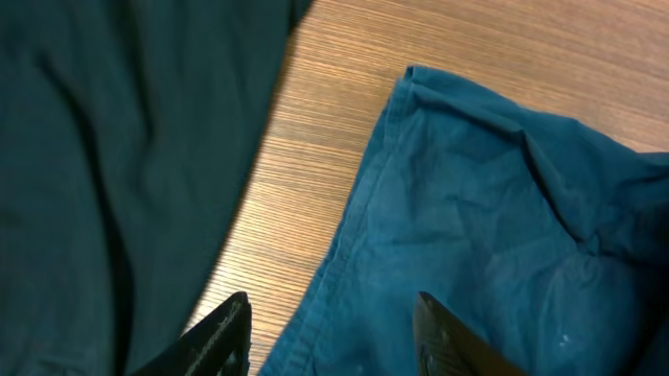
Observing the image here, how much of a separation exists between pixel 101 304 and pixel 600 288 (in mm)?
350

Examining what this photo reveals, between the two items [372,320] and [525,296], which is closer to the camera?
[372,320]

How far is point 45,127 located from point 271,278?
17.0 cm

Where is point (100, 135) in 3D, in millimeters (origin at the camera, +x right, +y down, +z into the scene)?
(-152, -35, 218)

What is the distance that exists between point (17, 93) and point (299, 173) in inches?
7.14

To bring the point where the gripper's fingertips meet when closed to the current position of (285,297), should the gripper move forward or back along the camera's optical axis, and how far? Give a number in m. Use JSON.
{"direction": "forward", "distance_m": 0.131}

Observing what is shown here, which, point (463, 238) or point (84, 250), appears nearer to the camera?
point (84, 250)

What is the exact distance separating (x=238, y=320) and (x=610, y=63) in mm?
386

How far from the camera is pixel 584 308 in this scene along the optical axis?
25.4cm

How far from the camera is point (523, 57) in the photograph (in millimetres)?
295

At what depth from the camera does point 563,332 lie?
248 millimetres

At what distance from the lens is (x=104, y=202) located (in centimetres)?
21.3

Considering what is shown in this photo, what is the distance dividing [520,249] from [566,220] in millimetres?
46

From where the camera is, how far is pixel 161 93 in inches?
9.12

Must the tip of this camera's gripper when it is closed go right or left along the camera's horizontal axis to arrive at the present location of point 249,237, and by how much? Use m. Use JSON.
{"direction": "left", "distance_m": 0.058}

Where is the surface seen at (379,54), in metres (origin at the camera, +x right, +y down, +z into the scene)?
(0.036, -0.109, 0.276)

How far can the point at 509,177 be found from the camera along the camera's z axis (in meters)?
0.269

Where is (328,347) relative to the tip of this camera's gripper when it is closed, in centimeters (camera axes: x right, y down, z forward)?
(-0.3, 7.1, 12.7)

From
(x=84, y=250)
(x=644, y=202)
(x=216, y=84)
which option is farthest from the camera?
(x=644, y=202)

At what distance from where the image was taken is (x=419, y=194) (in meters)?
0.255

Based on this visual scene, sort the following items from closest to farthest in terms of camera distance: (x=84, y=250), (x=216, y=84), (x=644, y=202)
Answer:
1. (x=84, y=250)
2. (x=216, y=84)
3. (x=644, y=202)

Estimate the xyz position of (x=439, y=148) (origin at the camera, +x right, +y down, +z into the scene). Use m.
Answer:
(0.081, -0.031, 0.264)

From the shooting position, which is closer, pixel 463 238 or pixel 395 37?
pixel 463 238

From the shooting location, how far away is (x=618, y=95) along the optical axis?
0.301 metres

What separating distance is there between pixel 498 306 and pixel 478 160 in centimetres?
11.1

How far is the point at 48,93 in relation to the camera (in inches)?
8.32

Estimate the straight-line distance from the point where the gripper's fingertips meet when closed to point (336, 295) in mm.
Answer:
141
